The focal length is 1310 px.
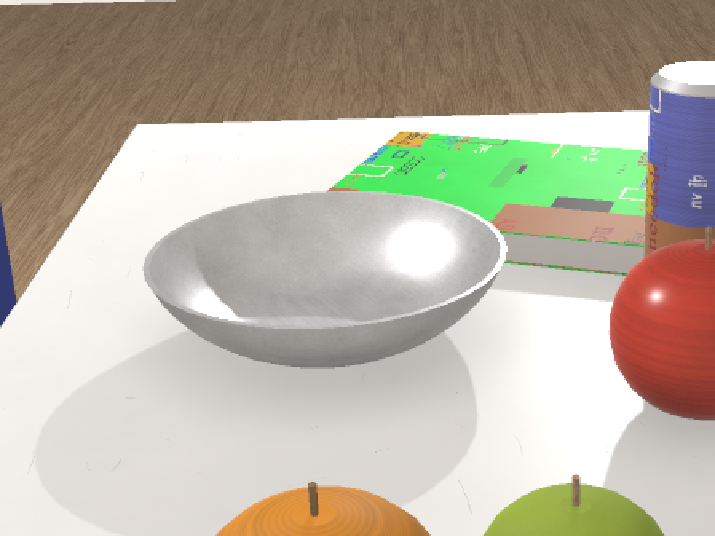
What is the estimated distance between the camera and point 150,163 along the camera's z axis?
0.956 meters

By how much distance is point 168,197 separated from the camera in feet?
2.912

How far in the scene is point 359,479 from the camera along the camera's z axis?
548 mm

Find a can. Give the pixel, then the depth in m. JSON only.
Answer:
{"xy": [703, 153], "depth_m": 0.600}

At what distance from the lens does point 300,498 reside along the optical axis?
1.303 ft

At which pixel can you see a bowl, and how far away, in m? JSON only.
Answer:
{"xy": [326, 275], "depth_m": 0.731}

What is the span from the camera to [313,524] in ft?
1.254
